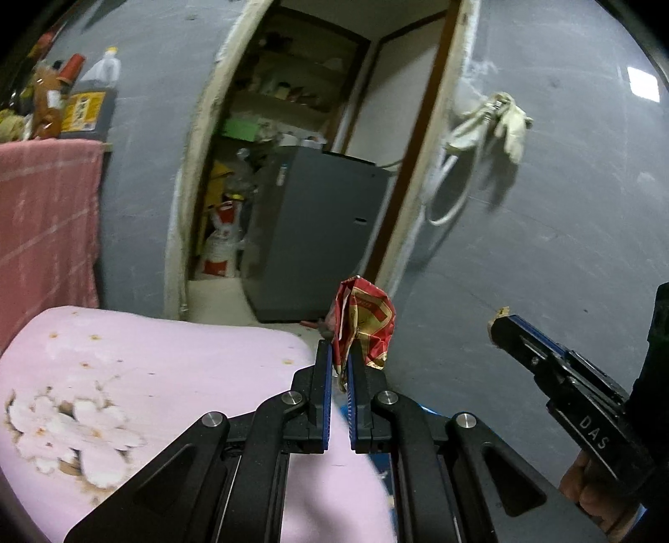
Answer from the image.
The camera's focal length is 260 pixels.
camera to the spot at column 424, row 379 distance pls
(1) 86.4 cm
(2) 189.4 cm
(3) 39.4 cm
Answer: (1) 86.4 cm
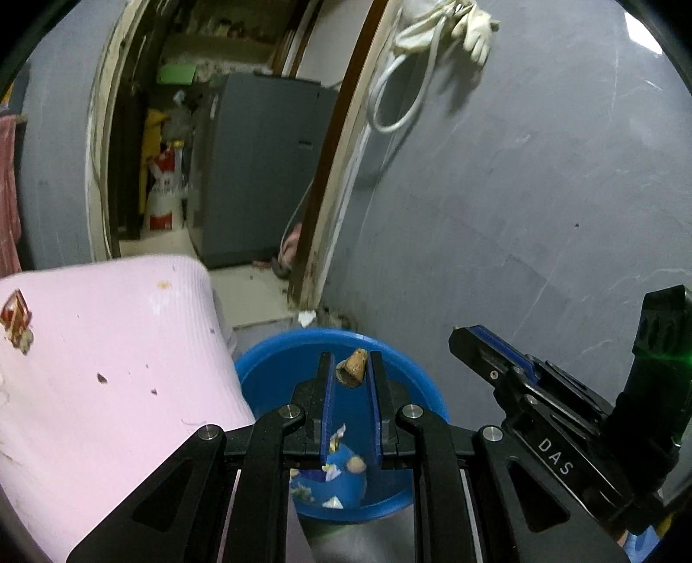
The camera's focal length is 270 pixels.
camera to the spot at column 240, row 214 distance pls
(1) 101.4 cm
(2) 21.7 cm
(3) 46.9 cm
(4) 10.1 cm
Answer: (1) 101.4 cm
